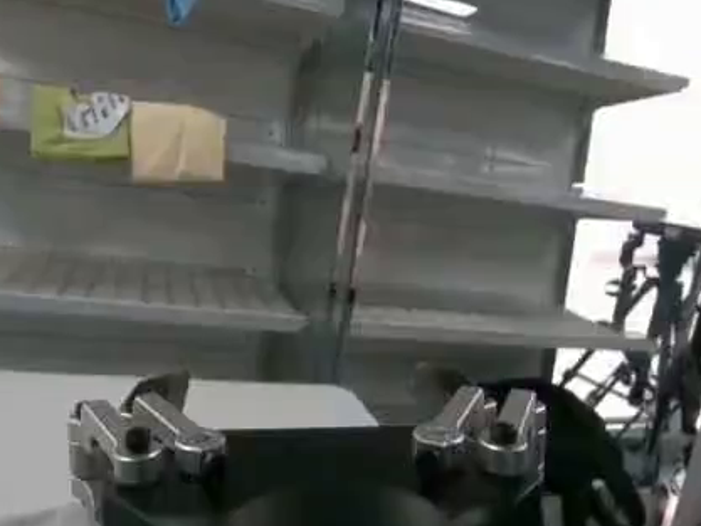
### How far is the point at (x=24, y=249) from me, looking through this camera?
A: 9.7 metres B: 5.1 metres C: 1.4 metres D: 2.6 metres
C

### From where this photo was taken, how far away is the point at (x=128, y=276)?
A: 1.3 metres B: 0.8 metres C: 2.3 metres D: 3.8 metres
A

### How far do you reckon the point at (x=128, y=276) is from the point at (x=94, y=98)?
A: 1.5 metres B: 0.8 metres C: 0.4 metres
C

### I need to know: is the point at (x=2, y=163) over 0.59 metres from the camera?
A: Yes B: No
A

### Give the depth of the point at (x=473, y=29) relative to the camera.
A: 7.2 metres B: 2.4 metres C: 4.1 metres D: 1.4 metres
D

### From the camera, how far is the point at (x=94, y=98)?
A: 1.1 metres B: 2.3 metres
A

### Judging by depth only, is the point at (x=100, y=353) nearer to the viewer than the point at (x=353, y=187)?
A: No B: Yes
A

